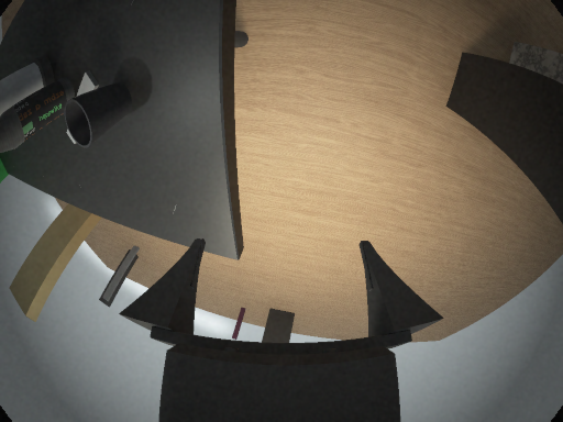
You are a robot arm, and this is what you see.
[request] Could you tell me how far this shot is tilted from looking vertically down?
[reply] roughly 45 degrees
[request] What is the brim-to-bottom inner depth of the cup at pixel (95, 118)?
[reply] roughly 0.058 m
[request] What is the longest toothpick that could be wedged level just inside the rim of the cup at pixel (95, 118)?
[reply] roughly 0.048 m
